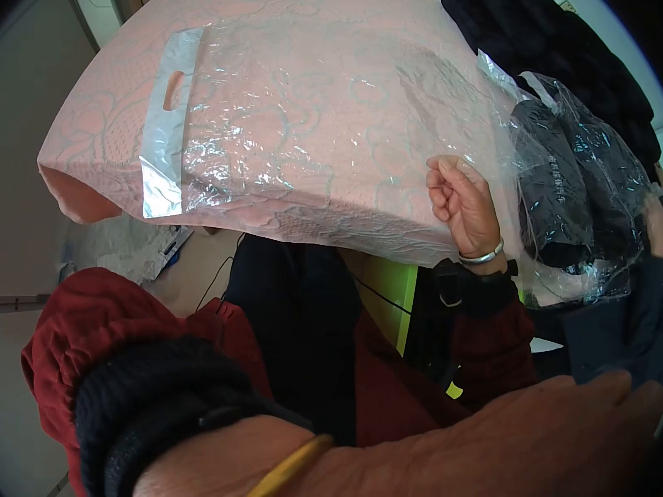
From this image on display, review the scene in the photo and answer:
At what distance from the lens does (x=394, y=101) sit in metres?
0.31

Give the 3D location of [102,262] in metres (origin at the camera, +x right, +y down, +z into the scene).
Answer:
(-0.901, 0.044, 0.699)

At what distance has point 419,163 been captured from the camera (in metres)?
0.30

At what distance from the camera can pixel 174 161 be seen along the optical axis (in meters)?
0.21

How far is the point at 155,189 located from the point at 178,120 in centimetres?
8.1

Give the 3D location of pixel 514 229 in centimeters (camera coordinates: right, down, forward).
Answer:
(30.3, -3.5, 34.0)

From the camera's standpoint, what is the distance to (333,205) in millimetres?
274

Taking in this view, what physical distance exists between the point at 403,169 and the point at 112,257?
1.01 metres

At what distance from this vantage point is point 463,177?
0.23 m

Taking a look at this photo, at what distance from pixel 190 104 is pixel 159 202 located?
12.1 centimetres

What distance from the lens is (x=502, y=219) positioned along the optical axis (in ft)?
1.11

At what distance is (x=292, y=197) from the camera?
266mm

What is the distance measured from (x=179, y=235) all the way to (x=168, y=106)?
2.453 feet

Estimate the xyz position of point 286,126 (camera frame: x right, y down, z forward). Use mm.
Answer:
(-47, -136, 255)

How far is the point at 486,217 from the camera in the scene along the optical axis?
23.0cm

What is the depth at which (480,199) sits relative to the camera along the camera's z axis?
23.3 centimetres
